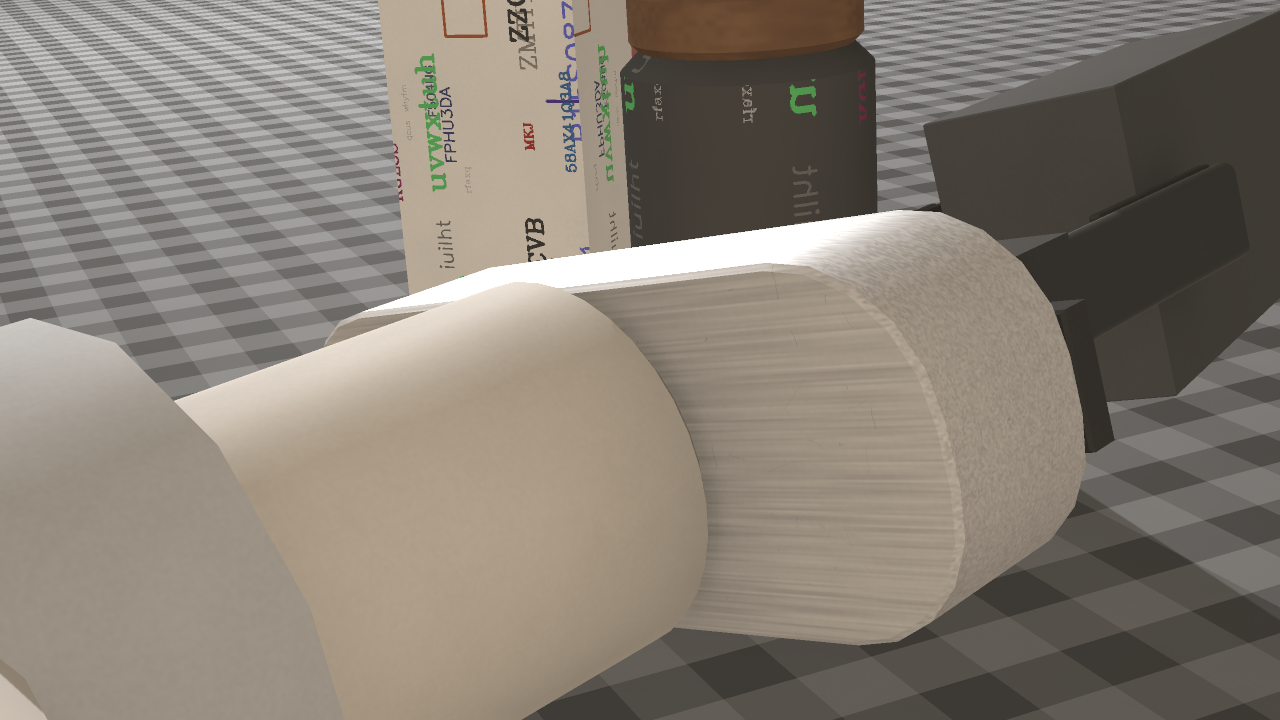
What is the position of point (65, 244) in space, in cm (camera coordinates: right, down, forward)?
(-27.2, -5.5, 80.1)

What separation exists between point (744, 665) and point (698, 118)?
0.122m

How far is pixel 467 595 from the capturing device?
19.6 centimetres

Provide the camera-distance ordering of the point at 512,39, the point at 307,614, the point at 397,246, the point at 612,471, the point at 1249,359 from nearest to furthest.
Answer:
1. the point at 307,614
2. the point at 612,471
3. the point at 512,39
4. the point at 1249,359
5. the point at 397,246

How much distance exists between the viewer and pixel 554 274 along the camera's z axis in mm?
257

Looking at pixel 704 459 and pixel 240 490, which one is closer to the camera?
pixel 240 490

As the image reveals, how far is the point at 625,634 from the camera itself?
0.727 feet

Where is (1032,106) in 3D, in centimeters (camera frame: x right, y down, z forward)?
(7.1, -4.6, 30.7)

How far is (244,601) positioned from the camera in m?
0.163

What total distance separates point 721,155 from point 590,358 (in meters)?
0.167

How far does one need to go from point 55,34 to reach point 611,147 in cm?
131.9

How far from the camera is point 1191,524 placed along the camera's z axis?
432 millimetres

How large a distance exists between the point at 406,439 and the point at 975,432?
67 millimetres

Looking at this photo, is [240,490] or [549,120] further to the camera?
[549,120]

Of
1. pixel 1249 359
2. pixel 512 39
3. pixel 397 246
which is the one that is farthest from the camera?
pixel 397 246

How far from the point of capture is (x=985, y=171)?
316 mm

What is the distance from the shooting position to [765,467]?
0.718 ft

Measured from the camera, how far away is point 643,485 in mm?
216

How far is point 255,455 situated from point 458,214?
29.6 cm

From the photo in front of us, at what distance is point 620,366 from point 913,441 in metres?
0.042

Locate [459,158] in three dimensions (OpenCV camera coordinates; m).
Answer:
(-0.051, -0.057, 0.475)

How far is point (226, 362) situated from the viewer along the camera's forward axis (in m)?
0.610
